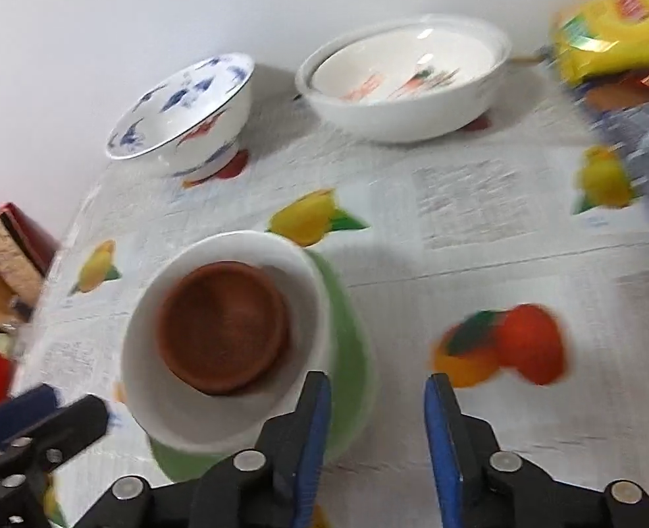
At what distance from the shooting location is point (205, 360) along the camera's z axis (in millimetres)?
208

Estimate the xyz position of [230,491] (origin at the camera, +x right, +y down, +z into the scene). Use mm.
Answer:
(-19, 43, 68)

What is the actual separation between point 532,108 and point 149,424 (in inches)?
15.74

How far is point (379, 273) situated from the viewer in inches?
10.77

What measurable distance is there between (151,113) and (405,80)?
0.984 feet

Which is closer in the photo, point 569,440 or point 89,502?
point 569,440

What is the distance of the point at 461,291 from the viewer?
0.808ft

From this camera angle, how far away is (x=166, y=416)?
7.35 inches

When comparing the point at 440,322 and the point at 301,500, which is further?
the point at 440,322

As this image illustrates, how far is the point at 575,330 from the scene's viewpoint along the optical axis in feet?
0.670

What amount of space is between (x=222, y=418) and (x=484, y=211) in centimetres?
22.3

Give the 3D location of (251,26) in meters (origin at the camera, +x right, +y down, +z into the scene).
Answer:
(-0.093, -0.276, 0.412)

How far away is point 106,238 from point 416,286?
0.351m

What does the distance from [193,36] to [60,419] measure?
1.475ft

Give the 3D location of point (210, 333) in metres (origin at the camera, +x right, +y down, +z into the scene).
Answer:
(-0.064, 0.038, 0.220)

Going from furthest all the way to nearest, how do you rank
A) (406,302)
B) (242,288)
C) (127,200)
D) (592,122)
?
(127,200) > (592,122) > (406,302) > (242,288)

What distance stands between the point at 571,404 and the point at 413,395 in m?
0.090

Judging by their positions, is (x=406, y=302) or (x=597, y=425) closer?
(x=597, y=425)

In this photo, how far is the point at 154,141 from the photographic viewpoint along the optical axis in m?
0.443

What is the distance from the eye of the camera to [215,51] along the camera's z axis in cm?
43.7

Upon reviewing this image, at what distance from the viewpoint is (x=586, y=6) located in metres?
0.295

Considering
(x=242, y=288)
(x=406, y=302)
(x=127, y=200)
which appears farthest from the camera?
(x=127, y=200)

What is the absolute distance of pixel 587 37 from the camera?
0.936ft
